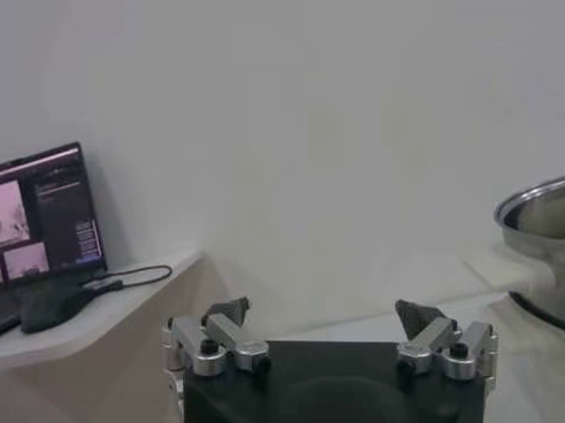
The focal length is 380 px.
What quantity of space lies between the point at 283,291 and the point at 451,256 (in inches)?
12.06

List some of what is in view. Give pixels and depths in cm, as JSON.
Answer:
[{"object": "laptop", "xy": [18, 218], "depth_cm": 74.6}]

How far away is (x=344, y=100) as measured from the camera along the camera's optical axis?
25.55 inches

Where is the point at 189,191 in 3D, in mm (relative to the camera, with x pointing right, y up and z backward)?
(-172, 37, -721)

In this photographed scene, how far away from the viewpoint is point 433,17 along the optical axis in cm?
60.6

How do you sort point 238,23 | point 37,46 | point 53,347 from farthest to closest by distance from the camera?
point 37,46
point 238,23
point 53,347

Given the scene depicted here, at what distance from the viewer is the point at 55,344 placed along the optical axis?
405mm

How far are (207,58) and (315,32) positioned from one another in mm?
197

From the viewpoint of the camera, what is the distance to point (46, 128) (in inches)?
30.03

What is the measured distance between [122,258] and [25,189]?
0.714 feet

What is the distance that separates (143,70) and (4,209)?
1.236 ft

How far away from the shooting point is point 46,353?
0.405 m

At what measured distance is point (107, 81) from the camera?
0.731 meters

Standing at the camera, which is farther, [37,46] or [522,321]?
[37,46]

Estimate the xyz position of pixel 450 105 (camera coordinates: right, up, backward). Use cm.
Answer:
(28.0, 17.7, -61.4)

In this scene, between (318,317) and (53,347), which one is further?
(318,317)

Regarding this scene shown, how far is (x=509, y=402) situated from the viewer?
1.250ft

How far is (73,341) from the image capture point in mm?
407
